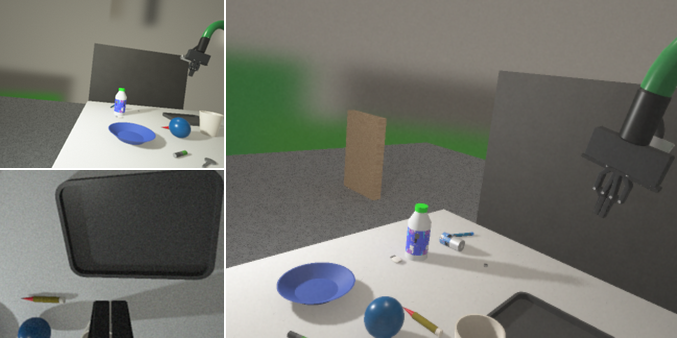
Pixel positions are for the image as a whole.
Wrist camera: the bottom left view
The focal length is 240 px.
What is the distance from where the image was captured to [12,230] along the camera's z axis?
0.421m

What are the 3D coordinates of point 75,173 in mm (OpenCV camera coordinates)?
(-53, -116, 354)

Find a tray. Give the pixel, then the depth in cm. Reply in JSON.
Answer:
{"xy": [142, 223], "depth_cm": 36.7}

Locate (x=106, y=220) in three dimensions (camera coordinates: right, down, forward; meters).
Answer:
(-0.008, -0.051, 0.376)

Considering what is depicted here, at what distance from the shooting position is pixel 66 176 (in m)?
0.358

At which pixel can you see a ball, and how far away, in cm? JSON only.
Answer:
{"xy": [34, 333], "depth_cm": 45.8}

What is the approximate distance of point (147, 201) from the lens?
1.150 feet

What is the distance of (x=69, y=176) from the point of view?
35.7 centimetres

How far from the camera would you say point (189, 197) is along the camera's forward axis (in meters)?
0.338

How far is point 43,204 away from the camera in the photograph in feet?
1.268

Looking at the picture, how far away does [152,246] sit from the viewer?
0.381m

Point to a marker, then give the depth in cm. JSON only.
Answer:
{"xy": [46, 299], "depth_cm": 46.7}

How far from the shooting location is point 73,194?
366 mm
